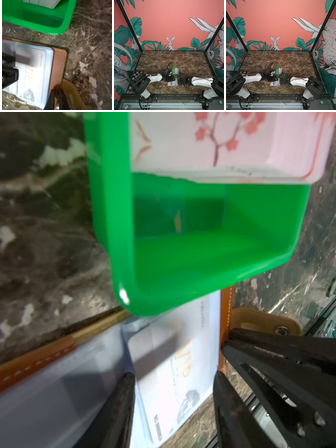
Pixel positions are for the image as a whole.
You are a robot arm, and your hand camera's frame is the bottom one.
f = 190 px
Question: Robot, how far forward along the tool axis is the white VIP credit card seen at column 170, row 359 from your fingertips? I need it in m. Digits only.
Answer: 0.013

